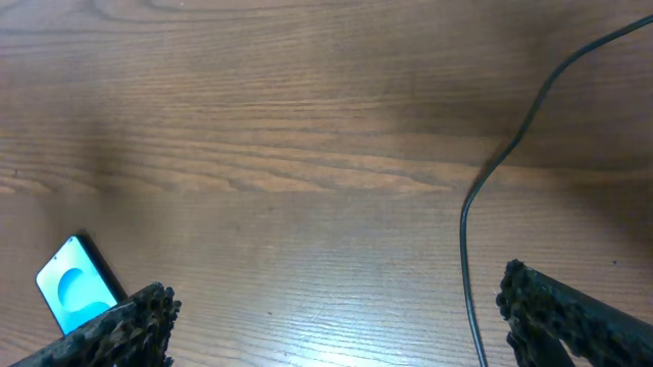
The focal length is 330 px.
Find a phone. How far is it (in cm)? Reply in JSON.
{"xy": [78, 284], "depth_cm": 34.9}
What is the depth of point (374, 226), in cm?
28.7
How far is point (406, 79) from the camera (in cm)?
30.3
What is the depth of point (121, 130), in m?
0.38
